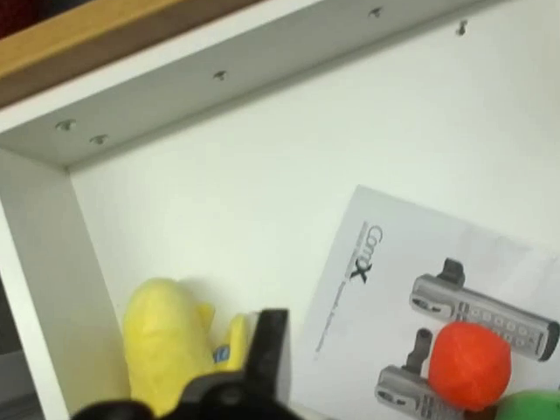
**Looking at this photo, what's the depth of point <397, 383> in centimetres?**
Looks like 39.8 cm.

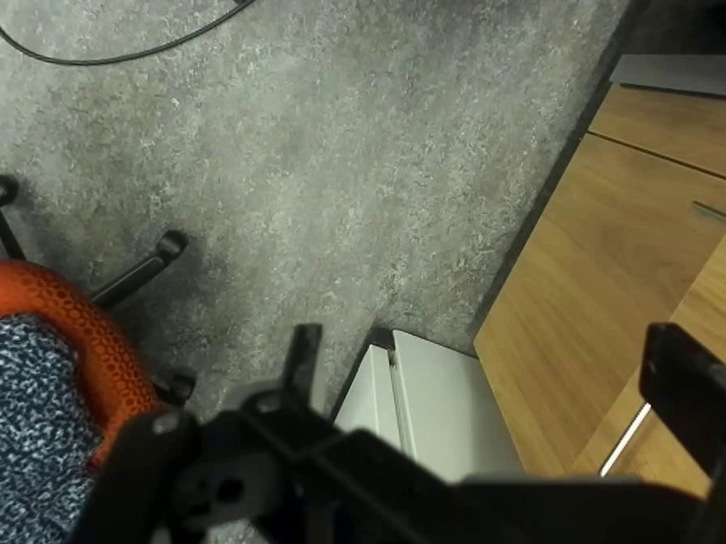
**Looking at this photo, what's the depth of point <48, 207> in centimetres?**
Looks like 120.2 cm.

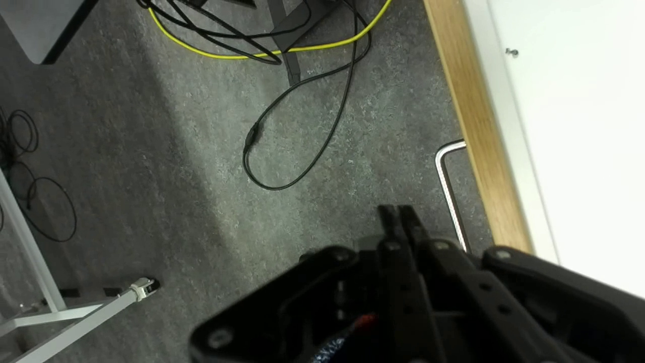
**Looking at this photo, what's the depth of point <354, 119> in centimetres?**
Looks like 110.6 cm.

